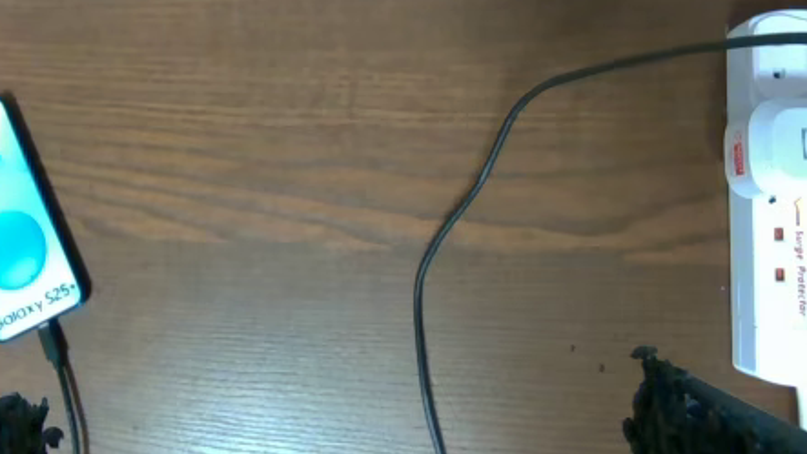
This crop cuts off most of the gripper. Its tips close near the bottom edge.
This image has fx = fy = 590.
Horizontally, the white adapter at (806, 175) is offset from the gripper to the right.
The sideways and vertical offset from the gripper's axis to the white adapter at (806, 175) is 236 millimetres right and 28 millimetres down.
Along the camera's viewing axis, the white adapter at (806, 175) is 284 millimetres out.
